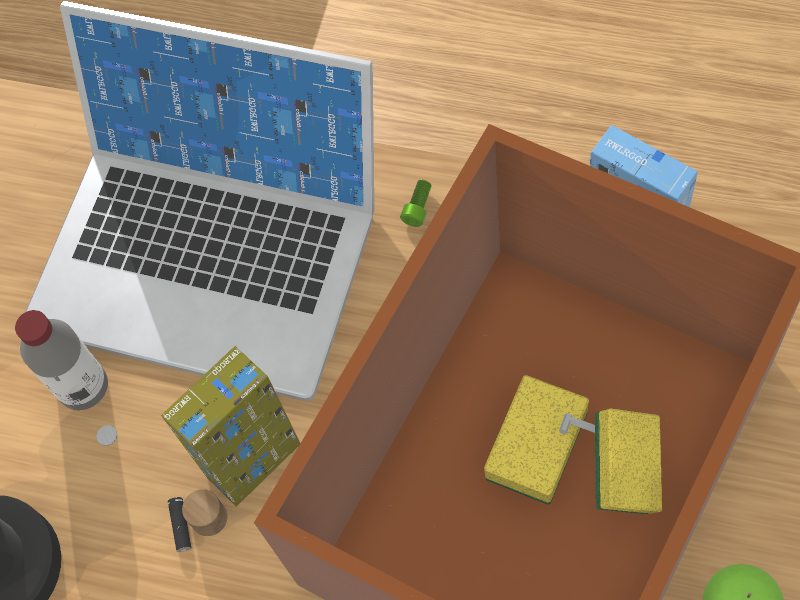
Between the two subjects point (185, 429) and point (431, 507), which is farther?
point (431, 507)

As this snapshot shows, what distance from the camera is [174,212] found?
4.648ft

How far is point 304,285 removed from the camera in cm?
136.9

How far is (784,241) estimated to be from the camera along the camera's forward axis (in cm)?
135.6

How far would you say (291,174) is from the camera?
4.550ft

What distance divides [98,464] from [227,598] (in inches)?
7.42

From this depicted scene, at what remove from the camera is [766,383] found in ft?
4.255

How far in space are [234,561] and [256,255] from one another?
31.2 centimetres

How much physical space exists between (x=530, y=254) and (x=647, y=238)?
17.6 cm

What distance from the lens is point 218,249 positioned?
1.393 meters

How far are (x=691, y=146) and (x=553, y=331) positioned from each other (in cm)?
96.1

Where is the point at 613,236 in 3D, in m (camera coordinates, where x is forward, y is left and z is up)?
(1.222, -0.192, 0.057)

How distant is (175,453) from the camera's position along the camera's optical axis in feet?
4.329

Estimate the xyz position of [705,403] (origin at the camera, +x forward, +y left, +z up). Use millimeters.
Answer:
(1291, -290, -98)

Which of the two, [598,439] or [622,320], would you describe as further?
[622,320]

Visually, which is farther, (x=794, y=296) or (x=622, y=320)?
(x=622, y=320)

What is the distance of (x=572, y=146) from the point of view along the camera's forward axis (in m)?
2.216
